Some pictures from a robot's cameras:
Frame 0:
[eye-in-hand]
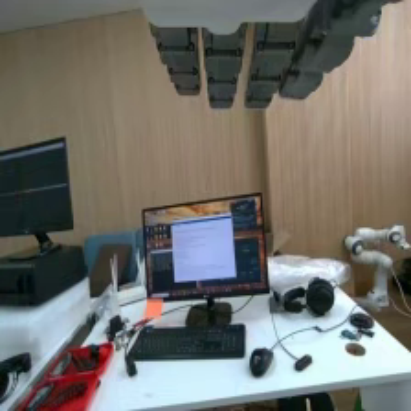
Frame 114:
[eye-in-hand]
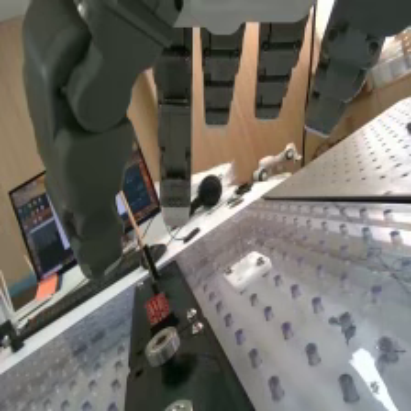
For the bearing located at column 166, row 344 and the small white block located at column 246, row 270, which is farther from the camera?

Of the bearing located at column 166, row 344 and the small white block located at column 246, row 270, the one farther from the camera is the small white block.

